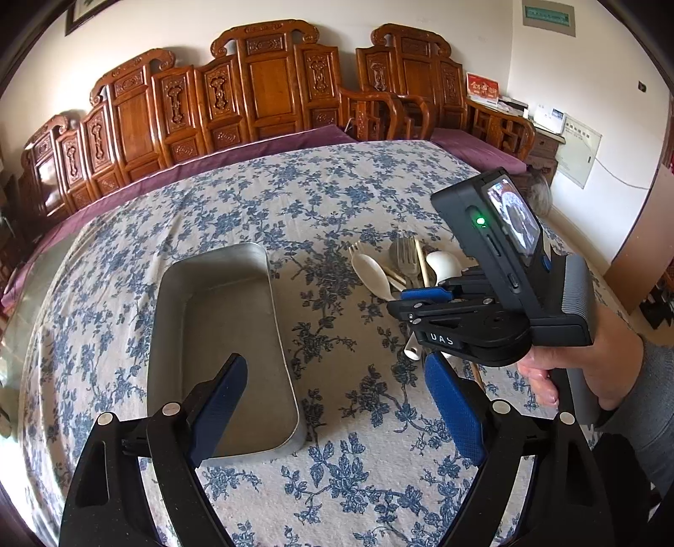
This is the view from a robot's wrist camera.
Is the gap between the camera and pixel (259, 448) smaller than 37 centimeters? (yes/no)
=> yes
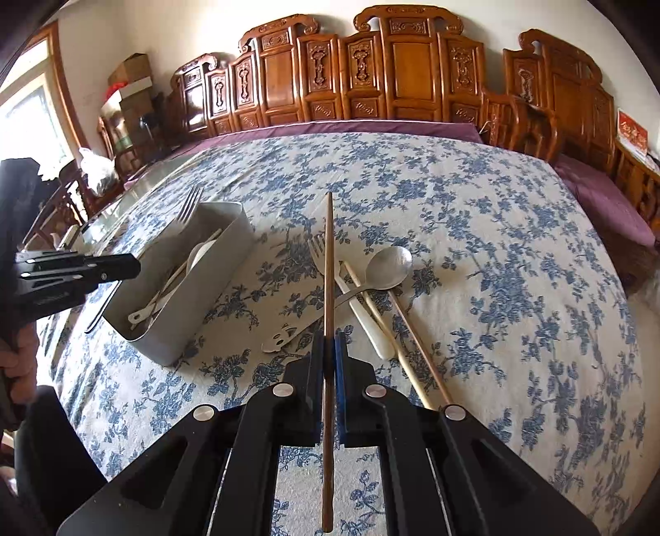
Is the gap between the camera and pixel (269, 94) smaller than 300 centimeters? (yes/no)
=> yes
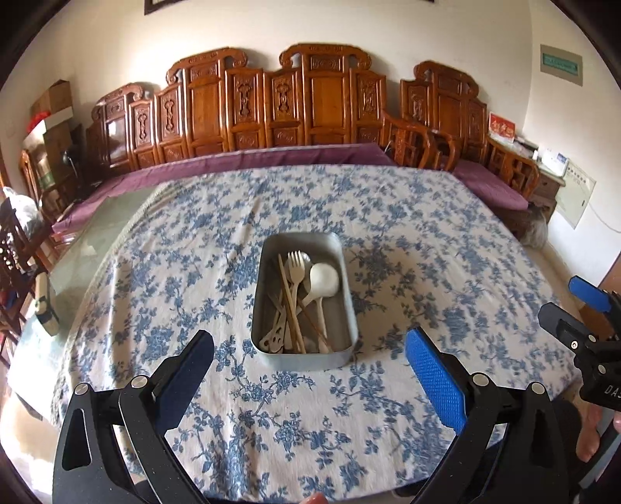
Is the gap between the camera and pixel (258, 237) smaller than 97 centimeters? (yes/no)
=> yes
